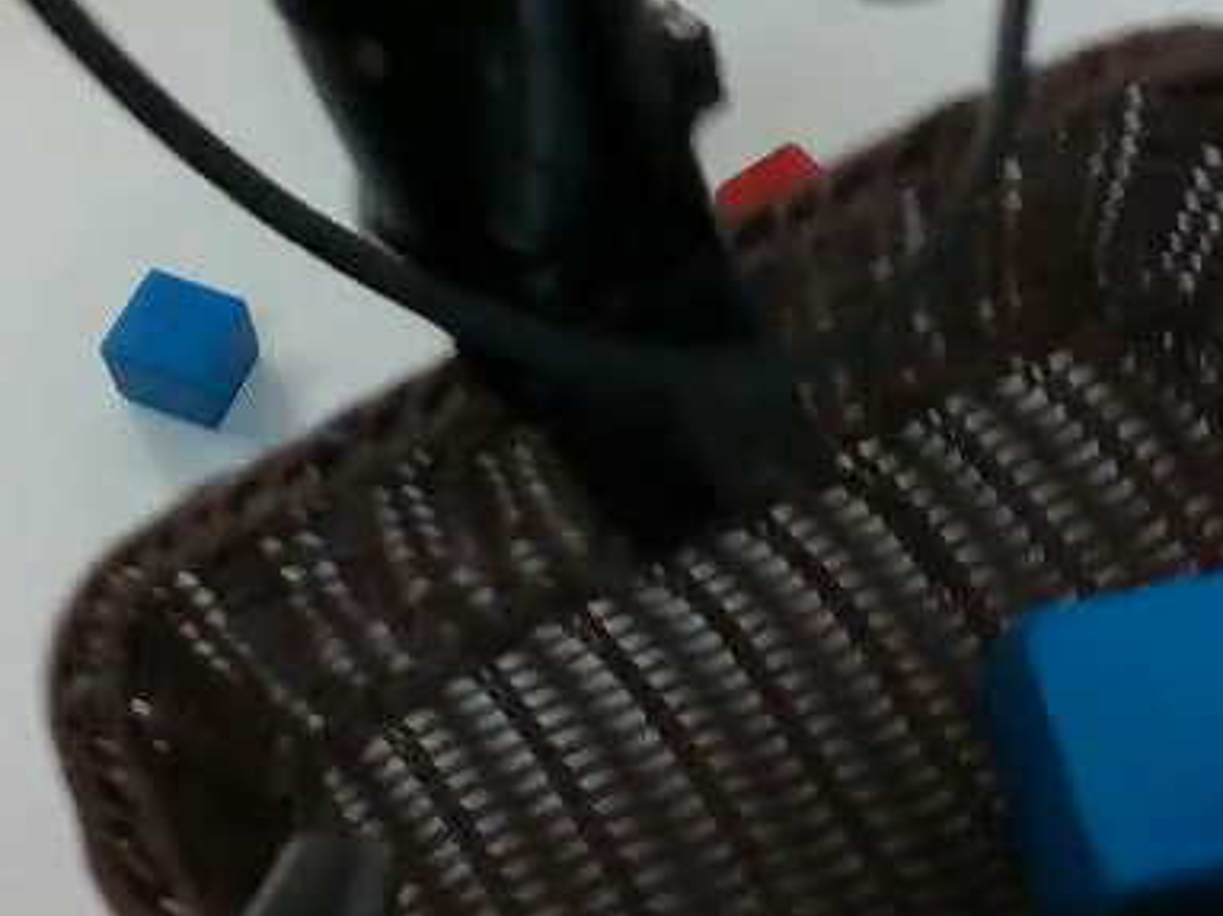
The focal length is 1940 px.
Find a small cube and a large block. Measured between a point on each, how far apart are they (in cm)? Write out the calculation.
Small cube: at (180, 343), depth ~ 51.3 cm
Large block: at (1173, 742), depth ~ 41.3 cm
Offset across the image ~ 24.2 cm
Depth offset = 51.3 - 41.3 = 10.0 cm
Straight-line distance = sqrt(offset across the image**2 + depth offset**2) = sqrt(24.2**2 + 10.0**2) = 26.2 cm
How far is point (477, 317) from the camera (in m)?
0.34
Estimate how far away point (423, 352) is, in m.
0.54
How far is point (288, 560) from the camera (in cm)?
42.0
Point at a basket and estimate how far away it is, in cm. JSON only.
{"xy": [263, 703], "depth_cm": 44.8}
